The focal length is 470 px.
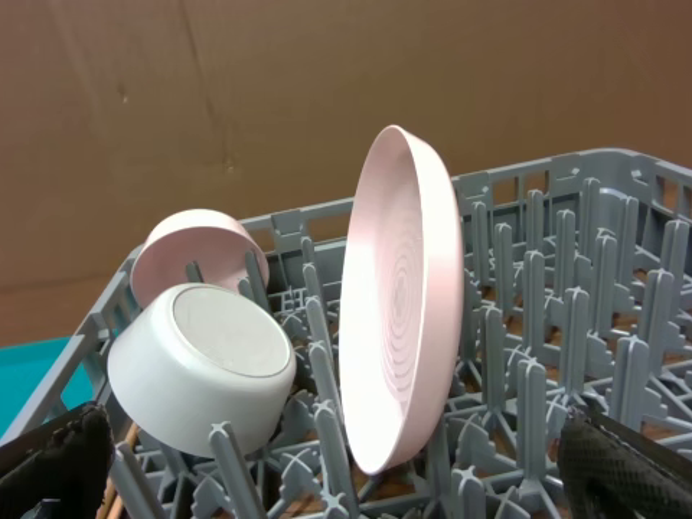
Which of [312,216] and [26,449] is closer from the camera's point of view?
[26,449]

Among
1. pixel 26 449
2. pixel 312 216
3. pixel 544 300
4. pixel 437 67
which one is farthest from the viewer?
pixel 437 67

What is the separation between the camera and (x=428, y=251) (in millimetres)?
181

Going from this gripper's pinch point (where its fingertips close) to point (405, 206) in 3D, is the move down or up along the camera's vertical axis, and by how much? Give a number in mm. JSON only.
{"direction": "up", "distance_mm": 65}

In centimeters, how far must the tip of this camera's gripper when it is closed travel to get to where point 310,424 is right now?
25.1

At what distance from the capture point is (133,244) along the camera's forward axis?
2.132ft

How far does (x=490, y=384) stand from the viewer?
0.306 metres

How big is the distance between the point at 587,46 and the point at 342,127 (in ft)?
0.983

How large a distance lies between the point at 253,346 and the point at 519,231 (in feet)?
1.062

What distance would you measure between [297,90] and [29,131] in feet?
1.140

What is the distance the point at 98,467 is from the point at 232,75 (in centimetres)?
53.9

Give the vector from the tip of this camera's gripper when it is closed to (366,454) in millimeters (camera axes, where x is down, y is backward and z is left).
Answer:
(68, -150, -14)

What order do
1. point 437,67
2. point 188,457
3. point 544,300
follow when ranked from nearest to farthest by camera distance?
point 188,457 < point 544,300 < point 437,67

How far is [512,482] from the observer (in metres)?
0.266

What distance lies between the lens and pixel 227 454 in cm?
23.0

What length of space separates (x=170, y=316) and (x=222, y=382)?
0.167 ft

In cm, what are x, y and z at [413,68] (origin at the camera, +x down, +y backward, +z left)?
(-22.6, -55.3, -7.9)

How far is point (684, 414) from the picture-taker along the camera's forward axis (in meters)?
0.285

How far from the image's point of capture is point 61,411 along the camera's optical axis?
10.53 inches

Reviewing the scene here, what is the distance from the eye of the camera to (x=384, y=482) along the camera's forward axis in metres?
0.292

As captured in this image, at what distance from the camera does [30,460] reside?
0.229 ft

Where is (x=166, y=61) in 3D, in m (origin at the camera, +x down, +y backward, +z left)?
(-0.235, -0.544, 0.213)

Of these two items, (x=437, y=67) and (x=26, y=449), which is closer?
(x=26, y=449)

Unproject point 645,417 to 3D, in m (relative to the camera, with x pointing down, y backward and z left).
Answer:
(0.095, -0.283, -0.179)

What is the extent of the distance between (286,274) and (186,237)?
13.7 cm

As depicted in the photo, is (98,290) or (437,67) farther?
(98,290)

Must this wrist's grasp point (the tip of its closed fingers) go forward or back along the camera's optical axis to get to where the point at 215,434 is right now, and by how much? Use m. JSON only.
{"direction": "forward", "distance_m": 0.130}
